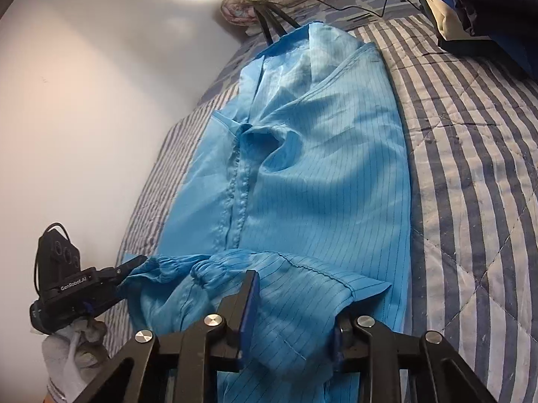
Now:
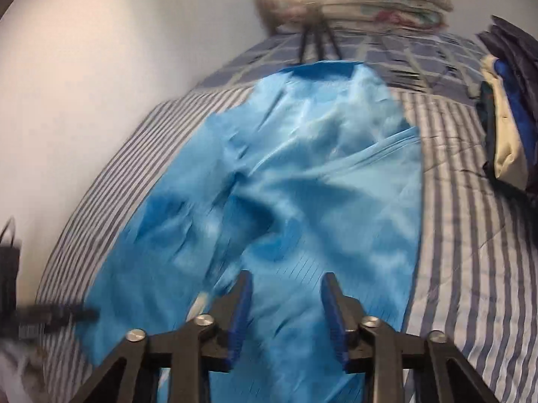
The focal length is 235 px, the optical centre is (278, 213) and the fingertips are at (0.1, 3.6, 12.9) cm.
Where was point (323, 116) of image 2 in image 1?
[294, 67]
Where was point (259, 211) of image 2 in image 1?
[266, 140]
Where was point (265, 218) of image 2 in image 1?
[272, 145]
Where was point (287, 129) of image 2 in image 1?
[273, 90]
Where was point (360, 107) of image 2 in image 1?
[320, 49]
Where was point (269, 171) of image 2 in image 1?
[266, 116]
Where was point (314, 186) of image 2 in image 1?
[300, 108]
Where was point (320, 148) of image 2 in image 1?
[299, 87]
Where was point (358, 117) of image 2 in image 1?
[321, 56]
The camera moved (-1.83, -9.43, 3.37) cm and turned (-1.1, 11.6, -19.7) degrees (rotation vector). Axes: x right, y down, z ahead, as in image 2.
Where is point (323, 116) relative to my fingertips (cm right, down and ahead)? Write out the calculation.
In image 1: (294, 67)
Lens distortion: too large to triangulate
Estimated depth ≈ 28.1 cm
Right of the camera ≈ 5.8 cm
Down from the camera ≈ -12.6 cm
From the fingertips = (right, down, depth) − fingertips = (5.8, -12.6, 28.1) − (0.1, 3.6, 12.9) = (5.7, -16.2, 15.2) cm
If I closed now, would that point be between the fingertips? no
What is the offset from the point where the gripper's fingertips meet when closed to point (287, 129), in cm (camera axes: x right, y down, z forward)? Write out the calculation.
In image 1: (273, 90)
Lens distortion: too large to triangulate
Estimated depth ≈ 29.0 cm
Right of the camera ≈ 1.1 cm
Down from the camera ≈ -10.8 cm
From the fingertips = (right, down, depth) − fingertips = (1.1, -10.8, 29.0) − (0.1, 3.6, 12.9) = (1.0, -14.4, 16.1) cm
If I closed now, would that point be between the fingertips? no
